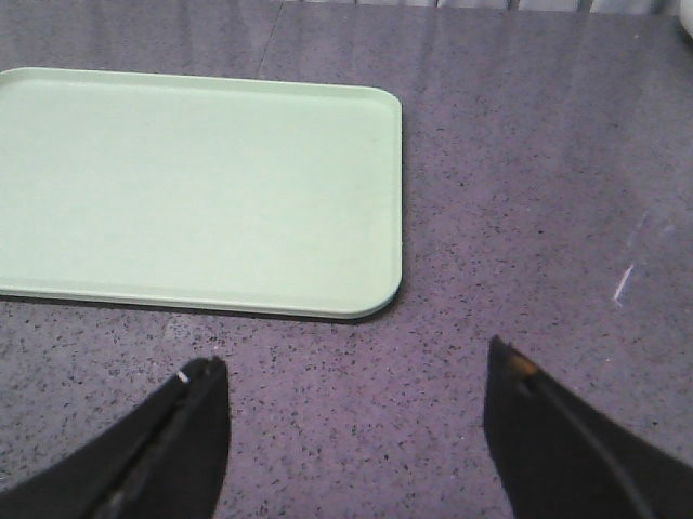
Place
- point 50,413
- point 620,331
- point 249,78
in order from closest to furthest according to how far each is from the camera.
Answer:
point 50,413 → point 620,331 → point 249,78

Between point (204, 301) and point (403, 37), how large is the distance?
0.408 metres

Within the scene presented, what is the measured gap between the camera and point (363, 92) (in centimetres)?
47.9

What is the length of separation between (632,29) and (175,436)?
2.249 feet

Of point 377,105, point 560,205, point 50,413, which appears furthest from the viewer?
point 377,105

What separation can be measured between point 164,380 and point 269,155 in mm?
203

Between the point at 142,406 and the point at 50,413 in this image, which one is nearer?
the point at 142,406

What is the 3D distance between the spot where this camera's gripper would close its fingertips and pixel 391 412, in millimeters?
164

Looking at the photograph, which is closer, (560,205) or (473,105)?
(560,205)

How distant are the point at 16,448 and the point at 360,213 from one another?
0.778 ft

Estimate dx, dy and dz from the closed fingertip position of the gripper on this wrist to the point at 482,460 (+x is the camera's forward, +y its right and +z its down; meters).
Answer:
(0.137, 0.063, 0.069)

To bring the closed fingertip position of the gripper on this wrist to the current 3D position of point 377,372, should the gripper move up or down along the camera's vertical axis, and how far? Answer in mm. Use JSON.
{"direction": "down", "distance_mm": 36}

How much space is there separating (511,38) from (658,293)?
14.28 inches

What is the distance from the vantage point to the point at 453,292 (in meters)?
0.327

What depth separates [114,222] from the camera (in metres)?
0.363

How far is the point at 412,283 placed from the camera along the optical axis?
1.087 ft

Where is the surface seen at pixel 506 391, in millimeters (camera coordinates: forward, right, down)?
(101, 31, 27)

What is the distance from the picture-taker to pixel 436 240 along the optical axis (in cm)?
35.9

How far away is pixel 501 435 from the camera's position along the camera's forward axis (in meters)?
0.105

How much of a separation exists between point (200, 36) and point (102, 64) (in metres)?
0.108

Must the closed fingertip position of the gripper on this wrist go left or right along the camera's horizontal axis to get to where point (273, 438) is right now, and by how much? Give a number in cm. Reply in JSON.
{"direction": "left", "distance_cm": 3.7}

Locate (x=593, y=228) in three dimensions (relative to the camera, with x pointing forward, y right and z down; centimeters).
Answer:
(36.9, 17.2, -1.3)

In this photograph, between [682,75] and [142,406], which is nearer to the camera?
[142,406]

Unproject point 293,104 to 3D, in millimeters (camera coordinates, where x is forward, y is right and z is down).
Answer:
(478, -44, -128)

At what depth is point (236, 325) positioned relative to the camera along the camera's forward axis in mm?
307

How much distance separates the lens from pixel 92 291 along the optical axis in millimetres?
311

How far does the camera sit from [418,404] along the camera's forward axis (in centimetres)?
27.3
